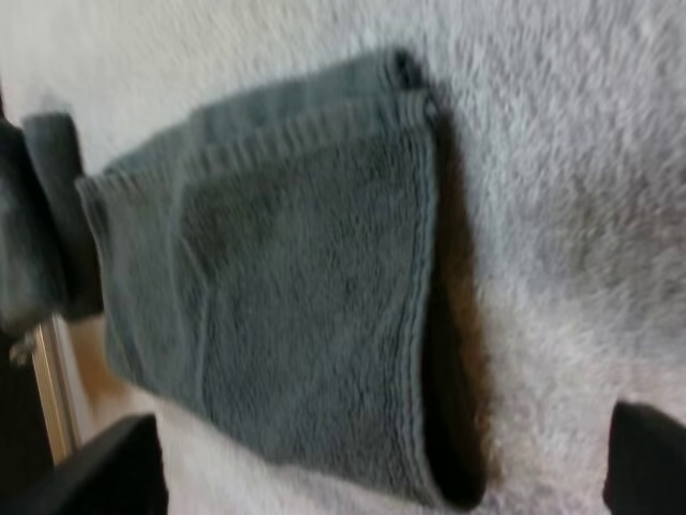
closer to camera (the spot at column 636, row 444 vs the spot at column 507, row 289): The spot at column 636, row 444.
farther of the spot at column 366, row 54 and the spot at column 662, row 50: The spot at column 366, row 54.
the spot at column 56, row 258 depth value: 45.4 centimeters.
